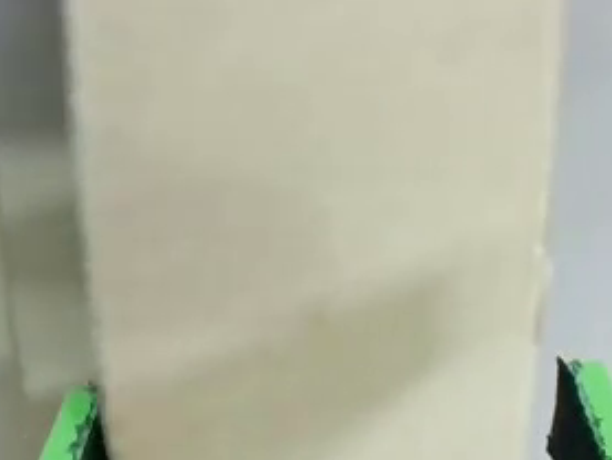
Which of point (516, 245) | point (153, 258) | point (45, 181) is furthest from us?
point (45, 181)

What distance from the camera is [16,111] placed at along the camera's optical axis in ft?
0.724

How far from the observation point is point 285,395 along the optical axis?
0.150m

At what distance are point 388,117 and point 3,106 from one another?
12.8cm

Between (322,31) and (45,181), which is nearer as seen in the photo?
(322,31)

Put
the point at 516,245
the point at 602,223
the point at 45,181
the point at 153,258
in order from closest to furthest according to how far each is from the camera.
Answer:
the point at 153,258, the point at 516,245, the point at 45,181, the point at 602,223

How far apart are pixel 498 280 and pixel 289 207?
6.1 cm

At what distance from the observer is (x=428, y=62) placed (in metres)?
0.145

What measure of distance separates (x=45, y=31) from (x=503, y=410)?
16.2 centimetres

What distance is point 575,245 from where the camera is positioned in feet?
1.129

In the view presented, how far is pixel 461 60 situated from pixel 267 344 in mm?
65

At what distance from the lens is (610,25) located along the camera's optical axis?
12.56 inches

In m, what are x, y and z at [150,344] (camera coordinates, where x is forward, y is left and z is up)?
(0.130, 0.026, -0.019)

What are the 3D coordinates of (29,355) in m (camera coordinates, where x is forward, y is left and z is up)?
(0.243, 0.088, -0.040)

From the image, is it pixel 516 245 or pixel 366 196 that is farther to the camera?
pixel 516 245

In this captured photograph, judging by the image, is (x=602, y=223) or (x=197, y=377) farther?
(x=602, y=223)

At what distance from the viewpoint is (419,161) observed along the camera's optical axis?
15.2cm

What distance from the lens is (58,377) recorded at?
0.814 feet

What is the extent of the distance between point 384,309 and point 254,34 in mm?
62

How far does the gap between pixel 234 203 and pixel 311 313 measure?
2.9 cm

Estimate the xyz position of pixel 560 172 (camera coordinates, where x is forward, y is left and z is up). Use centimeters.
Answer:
(32.9, -10.8, 2.4)

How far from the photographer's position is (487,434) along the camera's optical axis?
0.192 meters

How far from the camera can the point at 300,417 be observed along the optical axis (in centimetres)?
15.4
